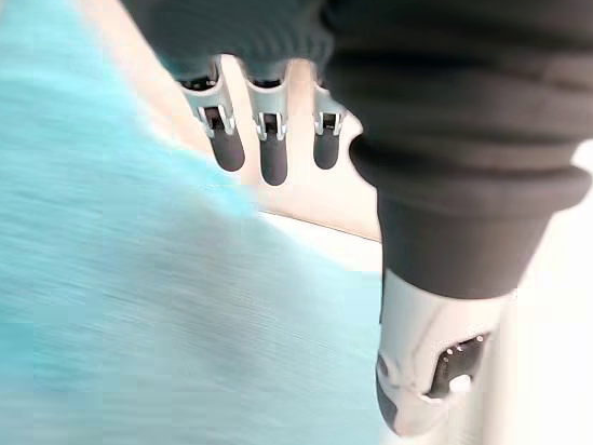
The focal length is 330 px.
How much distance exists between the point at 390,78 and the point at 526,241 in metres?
0.04

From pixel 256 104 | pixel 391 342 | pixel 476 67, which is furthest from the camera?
pixel 256 104

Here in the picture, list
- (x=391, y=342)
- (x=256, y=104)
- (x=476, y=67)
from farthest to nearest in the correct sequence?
(x=256, y=104) → (x=391, y=342) → (x=476, y=67)

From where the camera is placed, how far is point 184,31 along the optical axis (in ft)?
0.26

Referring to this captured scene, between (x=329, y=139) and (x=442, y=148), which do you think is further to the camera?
(x=329, y=139)

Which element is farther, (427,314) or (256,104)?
(256,104)

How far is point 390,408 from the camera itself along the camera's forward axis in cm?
8.1

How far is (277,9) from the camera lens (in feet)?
0.21

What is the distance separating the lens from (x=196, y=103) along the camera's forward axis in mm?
141

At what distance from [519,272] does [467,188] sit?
2.3cm

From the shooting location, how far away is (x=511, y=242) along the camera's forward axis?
0.06 metres

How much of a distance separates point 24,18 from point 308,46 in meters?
0.15

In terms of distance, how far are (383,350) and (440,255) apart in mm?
30

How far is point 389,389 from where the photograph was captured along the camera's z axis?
0.08m

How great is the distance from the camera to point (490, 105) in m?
0.05

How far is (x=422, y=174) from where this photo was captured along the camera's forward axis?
0.188 ft

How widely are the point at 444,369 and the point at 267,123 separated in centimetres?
12.0

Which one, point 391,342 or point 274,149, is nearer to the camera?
point 391,342

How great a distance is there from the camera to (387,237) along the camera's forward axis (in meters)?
0.07

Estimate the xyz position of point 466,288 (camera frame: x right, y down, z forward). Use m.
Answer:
(0.033, 0.013, 0.062)

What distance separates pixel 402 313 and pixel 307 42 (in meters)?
0.06

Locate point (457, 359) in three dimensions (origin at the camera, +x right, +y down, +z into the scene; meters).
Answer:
(0.035, 0.030, 0.068)

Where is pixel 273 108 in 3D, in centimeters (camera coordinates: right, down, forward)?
(-0.9, -4.8, 14.3)
